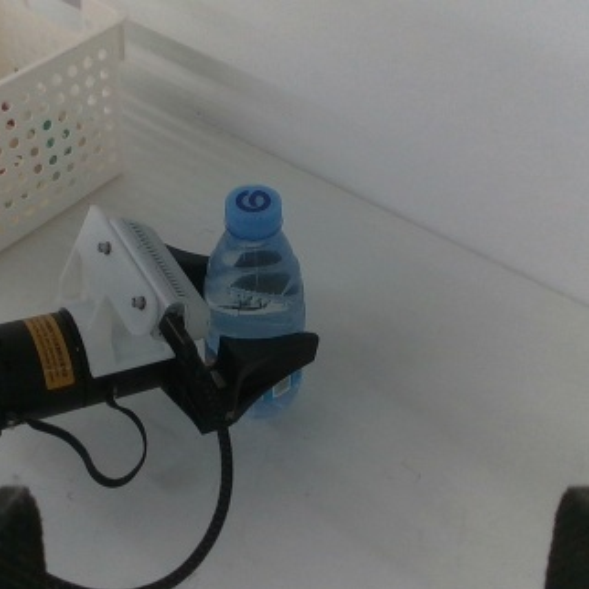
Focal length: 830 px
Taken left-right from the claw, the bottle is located 0.6 centimeters left.
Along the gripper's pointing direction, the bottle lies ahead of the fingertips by 35.0 centimeters.
